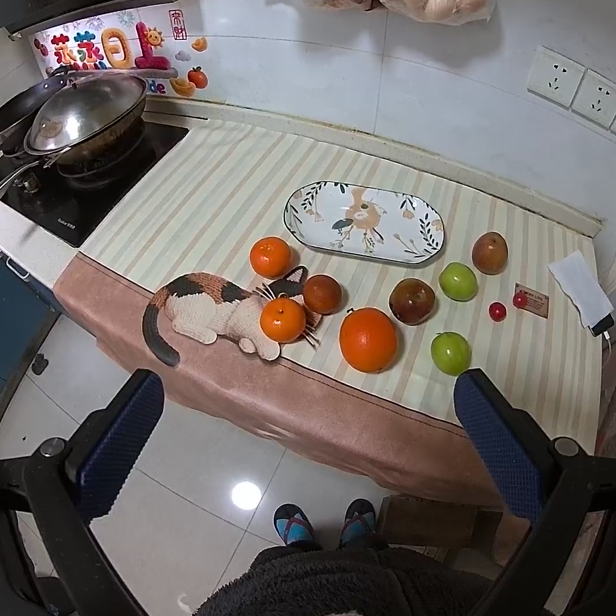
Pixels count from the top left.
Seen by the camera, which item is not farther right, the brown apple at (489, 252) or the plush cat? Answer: The plush cat.
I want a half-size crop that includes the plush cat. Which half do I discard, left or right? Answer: Right.
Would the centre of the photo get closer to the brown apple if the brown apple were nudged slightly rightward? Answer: No.
